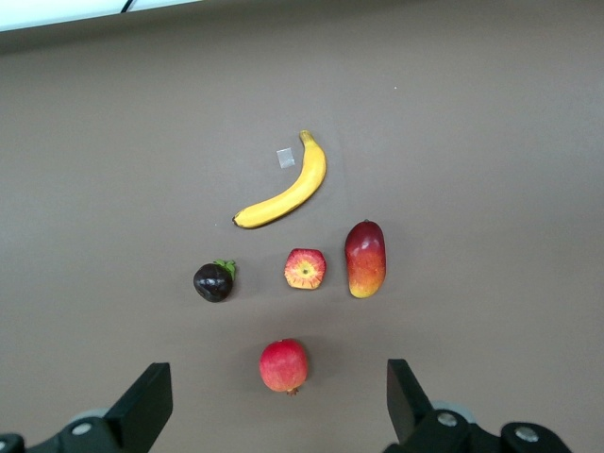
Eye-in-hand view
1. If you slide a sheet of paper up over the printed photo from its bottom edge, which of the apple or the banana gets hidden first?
the apple
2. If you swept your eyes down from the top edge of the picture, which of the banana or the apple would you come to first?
the banana
